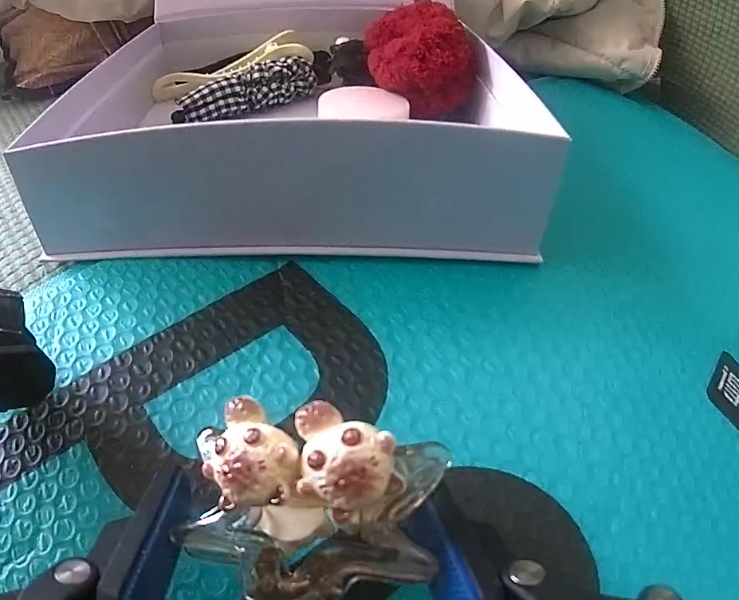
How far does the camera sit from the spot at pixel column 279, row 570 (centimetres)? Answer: Along the camera's viewing axis, the spot at pixel column 279, row 570 is 8.6 cm out.
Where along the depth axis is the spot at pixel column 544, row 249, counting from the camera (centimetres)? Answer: In camera coordinates, the spot at pixel column 544, row 249 has a depth of 21.7 cm.
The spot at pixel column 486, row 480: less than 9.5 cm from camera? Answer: no
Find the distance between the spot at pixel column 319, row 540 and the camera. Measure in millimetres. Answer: From the lens, the spot at pixel column 319, row 540 is about 88 mm away.
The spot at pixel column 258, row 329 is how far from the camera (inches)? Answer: Looking through the camera, the spot at pixel column 258, row 329 is about 6.8 in away.
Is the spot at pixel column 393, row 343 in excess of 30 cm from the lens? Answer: no
